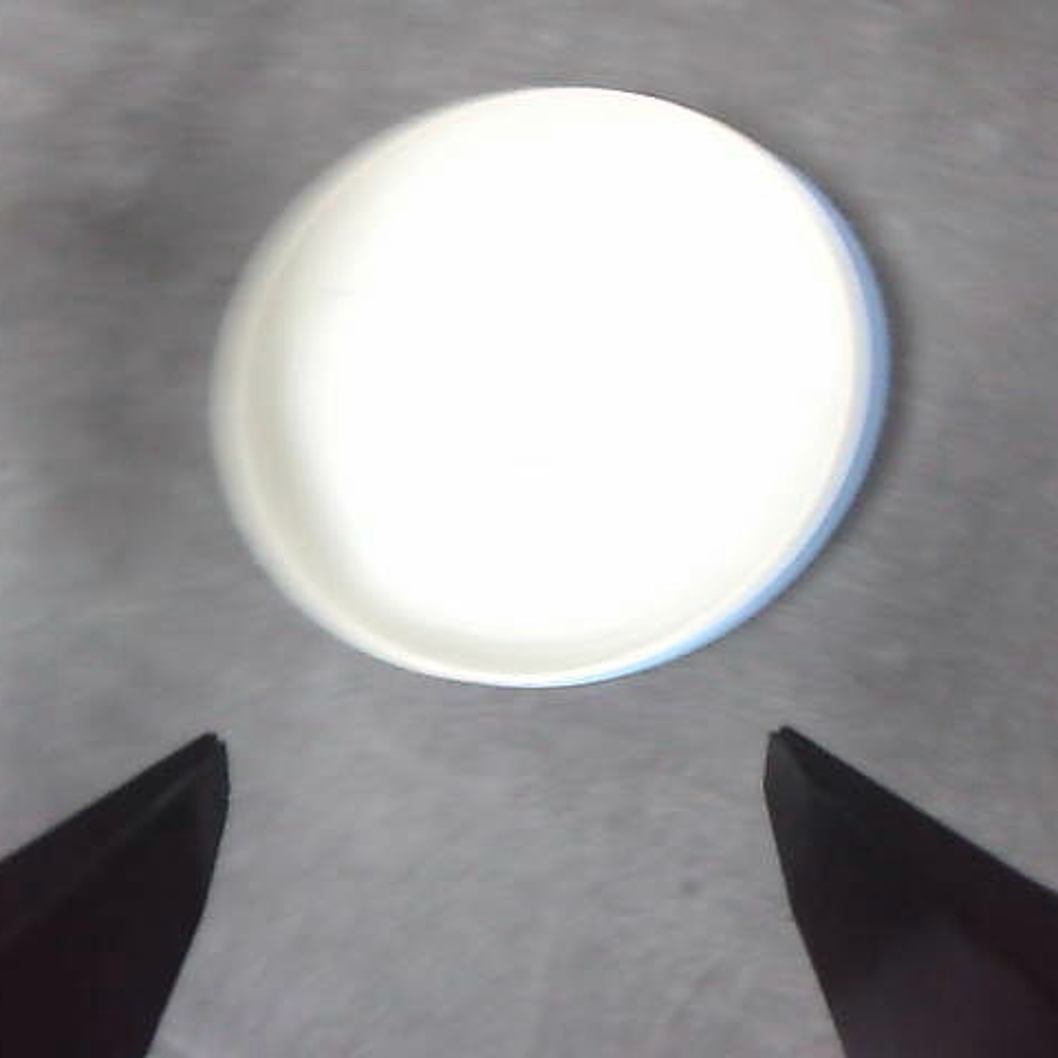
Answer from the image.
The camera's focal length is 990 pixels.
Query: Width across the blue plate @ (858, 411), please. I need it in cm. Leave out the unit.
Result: 24.2
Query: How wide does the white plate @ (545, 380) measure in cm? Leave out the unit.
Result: 24.2
